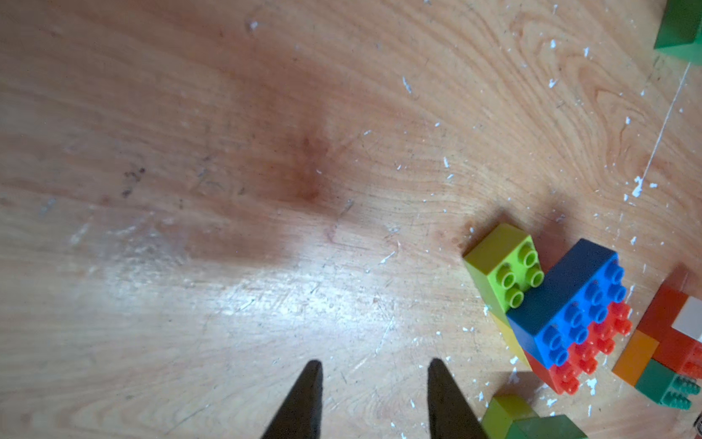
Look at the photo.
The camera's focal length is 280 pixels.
Q: Report the depth value at the point at x=398, y=394.
A: 17.2 centimeters
B: 8.6 centimeters
A: A
Q: Given the point at x=619, y=45 and the point at x=316, y=172, return the one farther from the camera.
A: the point at x=619, y=45
B: the point at x=316, y=172
A: A
Q: Guess how far the point at x=672, y=151 is from the lens.
A: 19.5 centimeters
B: 11.2 centimeters
A: A
Q: Along the viewing direction, how far away is the point at x=194, y=333?
A: 12.2 centimeters
B: 6.3 centimeters
A: A
